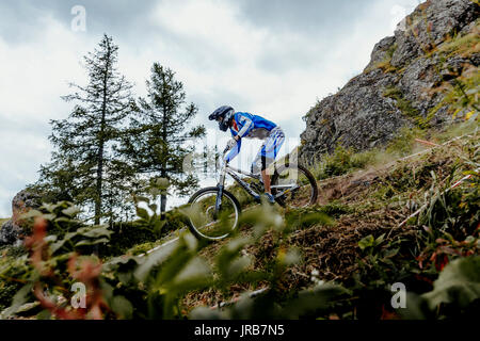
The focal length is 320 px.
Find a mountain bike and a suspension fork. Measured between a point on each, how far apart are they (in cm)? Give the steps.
Mountain bike: at (227, 207), depth ≈ 411.6 cm
Suspension fork: at (220, 192), depth ≈ 375.2 cm
Gap in the image plane ≈ 23.0 cm
Depth gap = 411.6 − 375.2 = 36.4 cm
Total distance = √(gap in the image plane² + depth gap²) = √(23.0² + 36.4²) = 43.1 cm
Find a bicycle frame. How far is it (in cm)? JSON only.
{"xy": [244, 183], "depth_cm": 426.3}
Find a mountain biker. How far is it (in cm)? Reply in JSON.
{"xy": [251, 131], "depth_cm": 446.6}
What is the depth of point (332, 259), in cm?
179.3
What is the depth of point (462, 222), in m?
1.683
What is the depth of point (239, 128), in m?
4.358
